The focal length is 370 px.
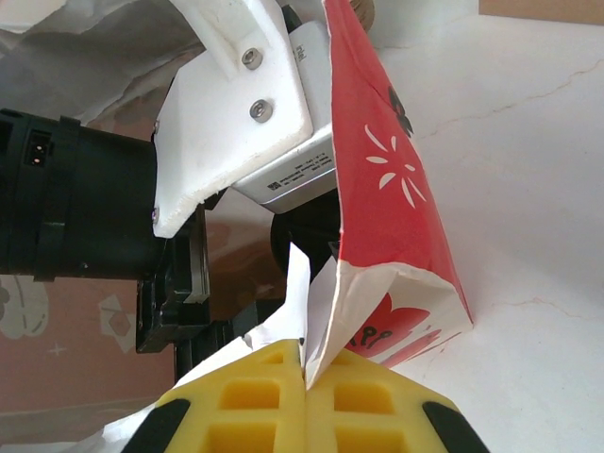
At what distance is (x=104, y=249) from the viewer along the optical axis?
12.7cm

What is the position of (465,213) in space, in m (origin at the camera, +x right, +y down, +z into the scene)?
(0.136, -0.011, 0.303)

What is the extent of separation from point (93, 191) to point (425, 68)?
13.34 inches

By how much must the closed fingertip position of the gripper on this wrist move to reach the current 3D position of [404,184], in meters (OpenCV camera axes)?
(0.026, -0.045, 0.003)

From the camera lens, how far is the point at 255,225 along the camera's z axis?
0.377 metres

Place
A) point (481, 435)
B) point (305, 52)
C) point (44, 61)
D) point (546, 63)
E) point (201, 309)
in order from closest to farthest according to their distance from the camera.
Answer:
point (305, 52) < point (201, 309) < point (44, 61) < point (481, 435) < point (546, 63)

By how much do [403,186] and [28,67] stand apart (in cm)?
17.5

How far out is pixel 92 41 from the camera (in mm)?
170

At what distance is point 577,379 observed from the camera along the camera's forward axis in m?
0.241

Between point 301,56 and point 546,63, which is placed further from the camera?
point 546,63

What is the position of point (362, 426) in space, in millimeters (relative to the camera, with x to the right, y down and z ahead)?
(10, 31, 58)

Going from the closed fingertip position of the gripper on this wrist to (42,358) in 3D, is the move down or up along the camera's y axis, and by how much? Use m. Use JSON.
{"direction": "down", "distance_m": 0.029}

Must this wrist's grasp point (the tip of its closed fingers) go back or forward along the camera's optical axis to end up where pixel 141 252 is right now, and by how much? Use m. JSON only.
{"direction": "forward", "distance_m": 0.038}

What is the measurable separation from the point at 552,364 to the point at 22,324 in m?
0.316

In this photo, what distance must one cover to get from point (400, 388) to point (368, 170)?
0.150 ft

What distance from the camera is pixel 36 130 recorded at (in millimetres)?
119

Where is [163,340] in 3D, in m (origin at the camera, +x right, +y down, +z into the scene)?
(-0.053, 0.044, 0.144)

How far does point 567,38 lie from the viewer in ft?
1.033

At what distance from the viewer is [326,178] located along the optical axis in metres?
0.119

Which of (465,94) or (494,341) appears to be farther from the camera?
(465,94)

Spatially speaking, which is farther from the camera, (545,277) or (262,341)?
(545,277)

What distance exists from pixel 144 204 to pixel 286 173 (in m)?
0.054

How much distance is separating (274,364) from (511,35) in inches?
15.19

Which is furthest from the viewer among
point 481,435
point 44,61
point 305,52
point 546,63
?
point 546,63

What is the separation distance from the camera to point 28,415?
0.534 feet

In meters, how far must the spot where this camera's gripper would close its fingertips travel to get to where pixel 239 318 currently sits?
0.047

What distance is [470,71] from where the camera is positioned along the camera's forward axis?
34.2cm
